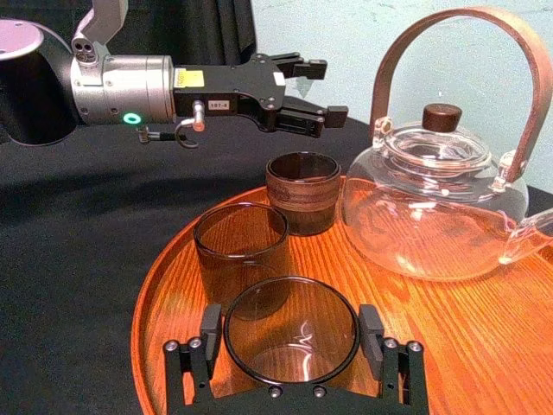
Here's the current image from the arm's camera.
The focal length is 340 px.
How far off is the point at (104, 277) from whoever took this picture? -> It's 28.9 centimeters away.
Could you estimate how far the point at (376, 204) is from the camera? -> Maybe 26.5 centimeters.
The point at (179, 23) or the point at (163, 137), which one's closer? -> That would be the point at (163, 137).
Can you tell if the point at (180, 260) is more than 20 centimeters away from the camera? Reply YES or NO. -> YES.
